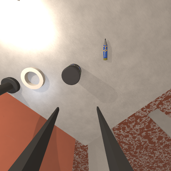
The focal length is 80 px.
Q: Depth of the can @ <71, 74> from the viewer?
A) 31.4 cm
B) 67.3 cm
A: A)
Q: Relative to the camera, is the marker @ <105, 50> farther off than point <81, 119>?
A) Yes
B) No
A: B)
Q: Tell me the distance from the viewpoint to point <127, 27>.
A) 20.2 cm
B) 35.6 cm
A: B)
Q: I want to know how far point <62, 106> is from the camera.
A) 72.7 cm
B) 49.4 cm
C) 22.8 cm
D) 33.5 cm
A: B)
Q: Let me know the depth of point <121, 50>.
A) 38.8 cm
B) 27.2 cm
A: A)
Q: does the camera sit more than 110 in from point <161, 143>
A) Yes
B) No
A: B)
